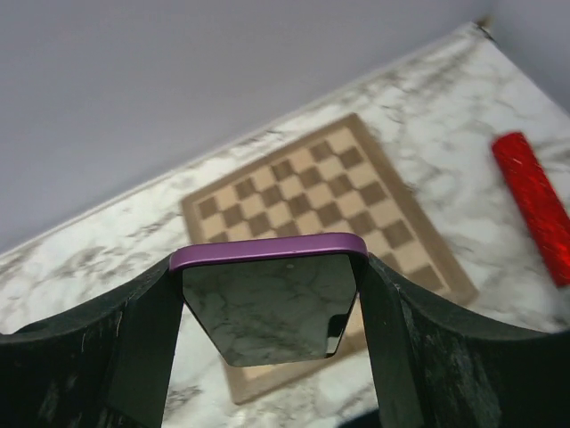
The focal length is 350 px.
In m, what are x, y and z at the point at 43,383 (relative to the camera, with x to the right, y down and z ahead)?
(-0.043, 0.030, 0.061)

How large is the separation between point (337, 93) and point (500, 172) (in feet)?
0.869

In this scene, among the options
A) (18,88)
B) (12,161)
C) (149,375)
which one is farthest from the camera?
(12,161)

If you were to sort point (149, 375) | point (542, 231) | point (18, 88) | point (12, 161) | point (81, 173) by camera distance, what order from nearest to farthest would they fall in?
point (149, 375), point (542, 231), point (18, 88), point (12, 161), point (81, 173)

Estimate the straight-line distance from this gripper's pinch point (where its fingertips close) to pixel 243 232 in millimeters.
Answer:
322

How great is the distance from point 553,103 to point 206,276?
1.730ft

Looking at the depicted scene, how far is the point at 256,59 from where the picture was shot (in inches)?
18.49

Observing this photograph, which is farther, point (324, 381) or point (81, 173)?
point (81, 173)

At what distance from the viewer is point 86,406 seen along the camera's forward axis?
7.4 centimetres

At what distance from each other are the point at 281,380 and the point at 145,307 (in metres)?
0.317

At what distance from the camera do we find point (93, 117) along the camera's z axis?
18.10 inches

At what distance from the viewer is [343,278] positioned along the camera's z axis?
14.0 cm

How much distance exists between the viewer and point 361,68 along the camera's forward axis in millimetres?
544

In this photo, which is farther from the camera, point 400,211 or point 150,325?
point 400,211

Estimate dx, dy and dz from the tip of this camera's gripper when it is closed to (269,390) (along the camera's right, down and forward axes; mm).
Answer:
(-14, 173, 234)

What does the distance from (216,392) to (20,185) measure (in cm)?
41.3

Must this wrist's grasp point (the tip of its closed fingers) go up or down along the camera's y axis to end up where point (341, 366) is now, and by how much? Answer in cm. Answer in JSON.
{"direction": "down", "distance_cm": 15.0}

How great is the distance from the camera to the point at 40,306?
1.765 feet

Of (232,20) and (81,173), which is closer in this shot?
(232,20)

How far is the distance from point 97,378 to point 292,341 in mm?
134

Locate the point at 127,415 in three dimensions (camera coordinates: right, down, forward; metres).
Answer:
(-0.042, 0.053, 0.092)

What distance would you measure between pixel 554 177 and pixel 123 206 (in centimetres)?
61.4

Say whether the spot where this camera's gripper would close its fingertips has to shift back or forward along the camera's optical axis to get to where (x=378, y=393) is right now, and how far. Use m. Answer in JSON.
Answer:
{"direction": "back", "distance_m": 0.032}

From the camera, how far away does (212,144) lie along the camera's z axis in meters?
0.568

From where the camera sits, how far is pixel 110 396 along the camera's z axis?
0.084m

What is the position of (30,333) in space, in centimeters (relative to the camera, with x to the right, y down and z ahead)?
(-5.4, 2.5, 7.3)

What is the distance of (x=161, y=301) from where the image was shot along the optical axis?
117 mm
